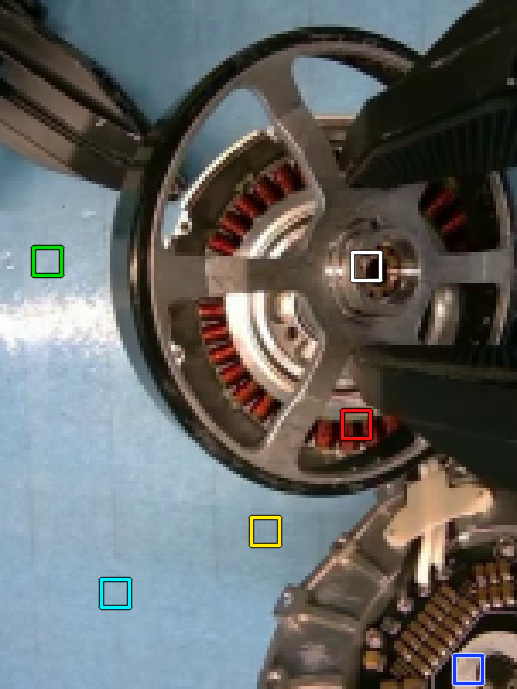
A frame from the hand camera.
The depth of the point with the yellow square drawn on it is 18.2 cm.
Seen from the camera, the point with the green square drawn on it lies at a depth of 19.5 cm.
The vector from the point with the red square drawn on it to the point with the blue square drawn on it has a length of 4.6 cm.
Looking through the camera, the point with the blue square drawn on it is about 9.9 cm away.
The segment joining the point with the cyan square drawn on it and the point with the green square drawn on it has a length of 11.5 cm.
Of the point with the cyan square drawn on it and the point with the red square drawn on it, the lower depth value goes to the point with the red square drawn on it.
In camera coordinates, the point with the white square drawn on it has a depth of 9.8 cm.
